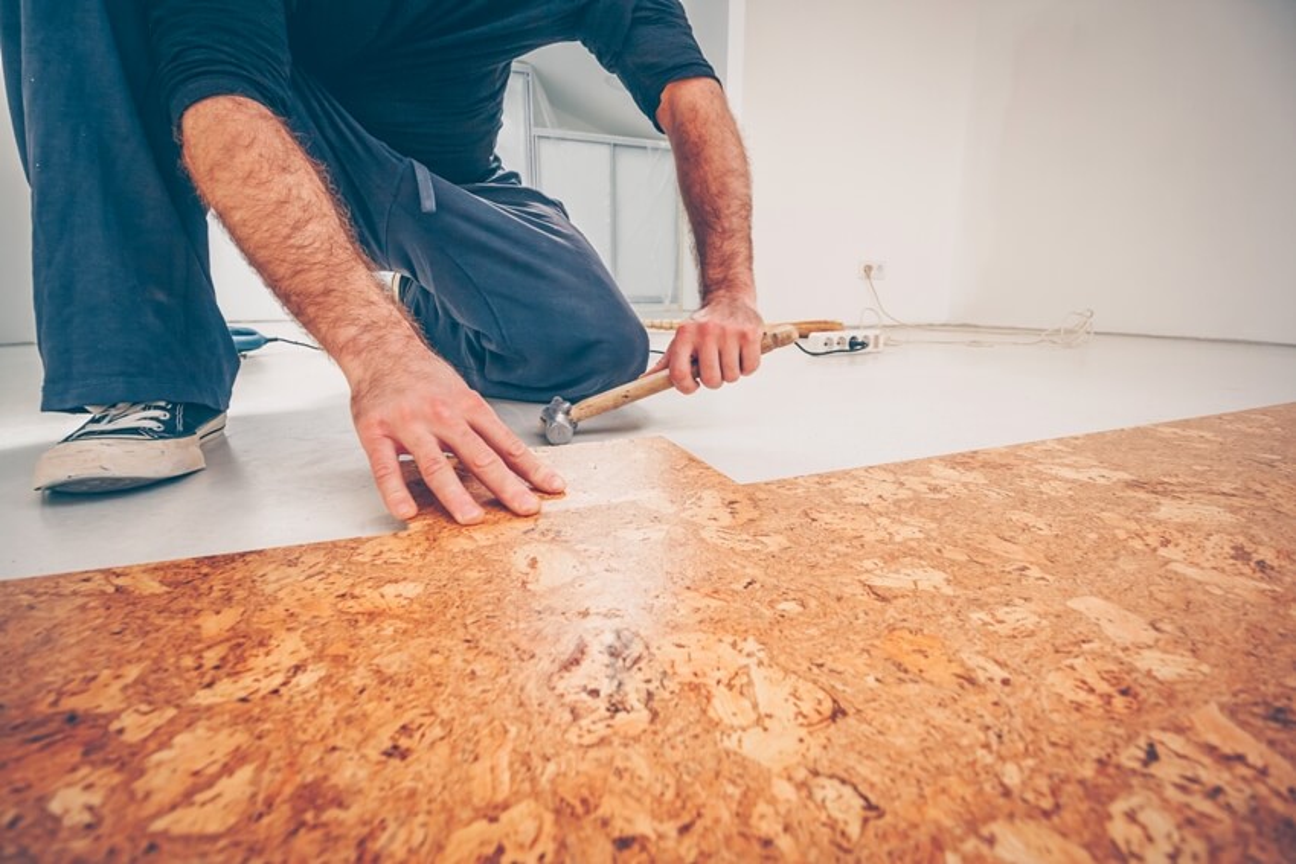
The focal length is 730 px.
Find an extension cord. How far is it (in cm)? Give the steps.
Pixel: (845, 342)
Edges: (802, 342), (885, 342)
Span in pixels = 885 - 802 = 83 px
Actual span ~ 20.2 cm
Depth = focal length * actual span / span in pixels = 730 * 20.2 / 83 = 177.7 cm
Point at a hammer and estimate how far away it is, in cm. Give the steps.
Pixel: (631, 392)
Edges: (540, 425), (793, 331)
Span in pixels = sqrt((793 - 540)**2 + (425 - 331)**2) = 270 px
Actual span ~ 32.6 cm
Depth = focal length * actual span / span in pixels = 730 * 32.6 / 270 = 88.1 cm
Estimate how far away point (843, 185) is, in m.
2.473
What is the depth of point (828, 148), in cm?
241.6
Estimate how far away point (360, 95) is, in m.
0.952
